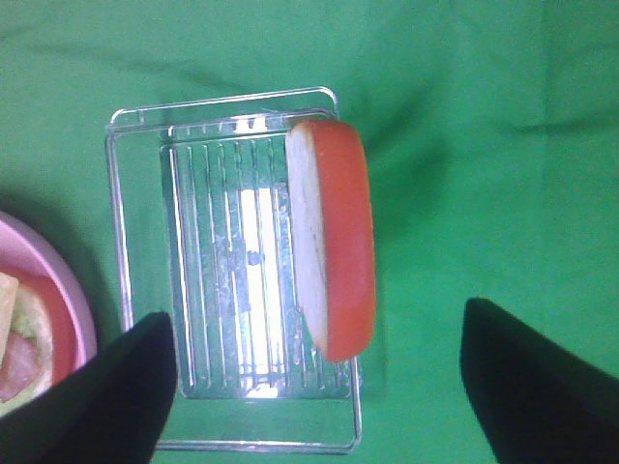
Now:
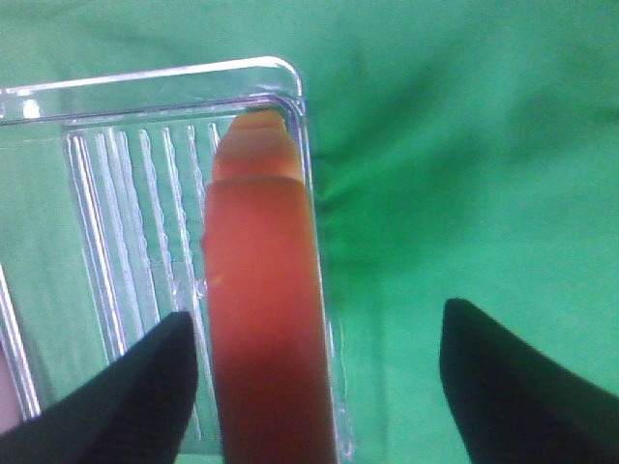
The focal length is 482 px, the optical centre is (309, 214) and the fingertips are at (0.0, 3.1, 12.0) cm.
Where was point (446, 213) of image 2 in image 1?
[424, 197]
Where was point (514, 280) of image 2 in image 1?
[471, 244]
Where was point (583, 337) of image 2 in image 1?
[519, 284]
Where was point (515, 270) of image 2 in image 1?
[470, 236]
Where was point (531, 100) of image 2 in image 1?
[474, 121]
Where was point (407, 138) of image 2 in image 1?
[398, 147]
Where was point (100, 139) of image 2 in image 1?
[188, 151]
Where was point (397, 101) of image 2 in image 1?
[392, 122]
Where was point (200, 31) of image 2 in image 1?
[266, 77]
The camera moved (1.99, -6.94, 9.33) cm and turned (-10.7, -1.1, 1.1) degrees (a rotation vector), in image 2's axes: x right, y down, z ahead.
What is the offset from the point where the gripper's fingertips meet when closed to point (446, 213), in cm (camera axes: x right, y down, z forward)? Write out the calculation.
In image 1: (424, 197)
Lens distortion: small
Corrected for the turn = (424, 197) rotated by (10.7, 1.1, -1.1) degrees = (436, 102)
Shift in y = 102 - 213 = -111 px
Pixels from centre = 102 - 214 = -112 px
Depth = (focal length * move down - pixels from centre * move ahead) / shift = (482 * (-6.94) - (-112) * 9.33) / (-111) = (-3345.08 - (-1044.96)) / (-111) = -2300.12 / (-111) = 20.7 cm
Right of the camera = (x - centre x) * depth / focal length = (446 - 309) * 20.7 / 482 = 5.9 cm
Down from the camera = (y - centre y) * depth / focal length = (213 - 214) * 20.7 / 482 = 0.0 cm
From the fingertips = (right, down, depth) - fingertips = (5.9, 0.0, 20.7) - (0.0, 3.1, 12.0) = (5.9, -3.1, 8.7) cm
Between the fingers? no
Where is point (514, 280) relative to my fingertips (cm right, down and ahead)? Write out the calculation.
In image 1: (471, 244)
Lens distortion: small
Corrected for the turn = (471, 244) rotated by (10.7, 1.1, -1.1) degrees = (482, 150)
Shift in y = 150 - 280 = -130 px
Pixels from centre = 150 - 214 = -64 px
Depth = (focal length * move down - pixels from centre * move ahead) / shift = (482 * (-6.94) - (-64) * 9.33) / (-130) = (-3345.08 - (-597.12)) / (-130) = -2747.96 / (-130) = 21.1 cm
Right of the camera = (x - centre x) * depth / focal length = (514 - 309) * 21.1 / 482 = 9.0 cm
Down from the camera = (y - centre y) * depth / focal length = (280 - 214) * 21.1 / 482 = 2.9 cm
From the fingertips = (right, down, depth) - fingertips = (9.0, 2.9, 21.1) - (0.0, 3.1, 12.0) = (9.0, -0.2, 9.1) cm
Between the fingers? no
